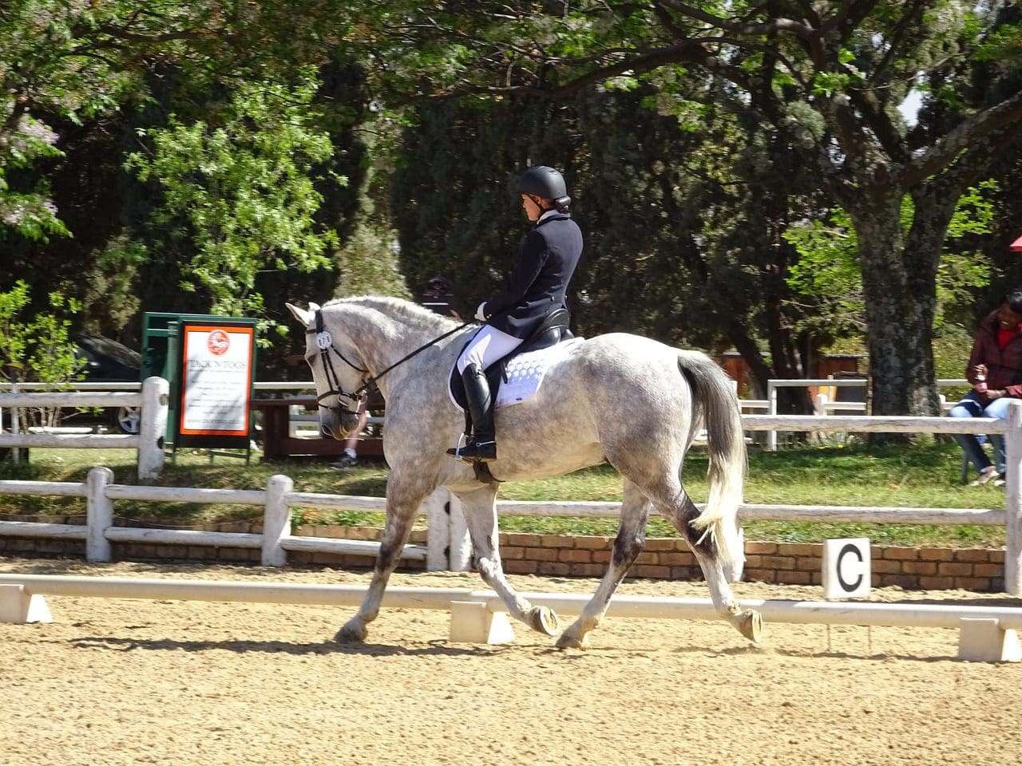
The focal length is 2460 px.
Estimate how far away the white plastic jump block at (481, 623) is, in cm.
1348.4
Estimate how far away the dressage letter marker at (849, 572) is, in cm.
1361.7
